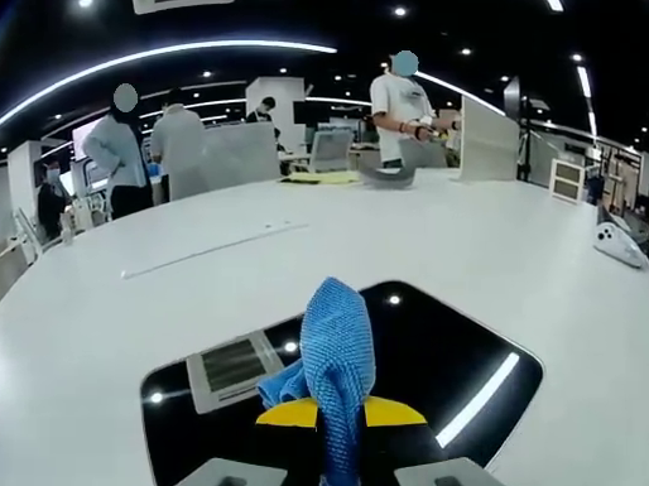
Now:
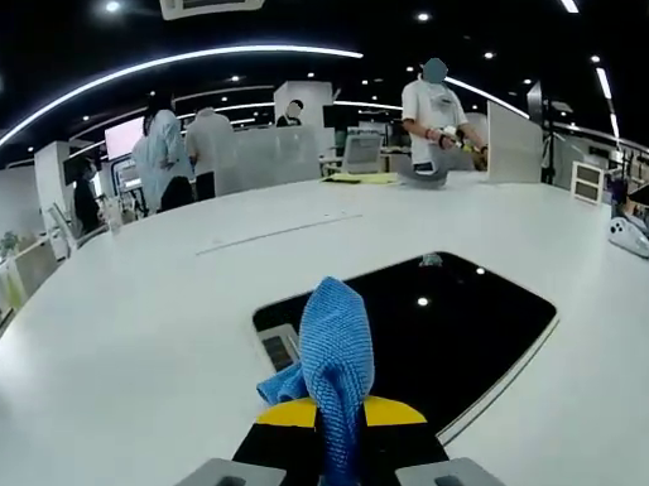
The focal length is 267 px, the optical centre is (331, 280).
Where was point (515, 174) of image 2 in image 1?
[489, 172]
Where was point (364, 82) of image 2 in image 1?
[337, 78]
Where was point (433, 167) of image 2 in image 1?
[403, 164]
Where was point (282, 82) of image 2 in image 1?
[254, 78]
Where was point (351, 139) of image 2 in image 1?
[319, 135]
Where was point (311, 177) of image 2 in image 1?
[272, 176]
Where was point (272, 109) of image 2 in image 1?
[243, 105]
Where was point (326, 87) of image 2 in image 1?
[298, 83]
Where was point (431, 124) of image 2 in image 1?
[403, 117]
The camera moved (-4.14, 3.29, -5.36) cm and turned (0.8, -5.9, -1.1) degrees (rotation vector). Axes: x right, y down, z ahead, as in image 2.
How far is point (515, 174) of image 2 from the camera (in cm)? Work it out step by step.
Same point in image 1: (489, 172)
Lens distortion: too large to triangulate
Depth by eye ≈ 102.6 cm
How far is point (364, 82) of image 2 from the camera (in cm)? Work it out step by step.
Same point in image 1: (337, 78)
Lens distortion: too large to triangulate
Depth by eye ≈ 519.2 cm
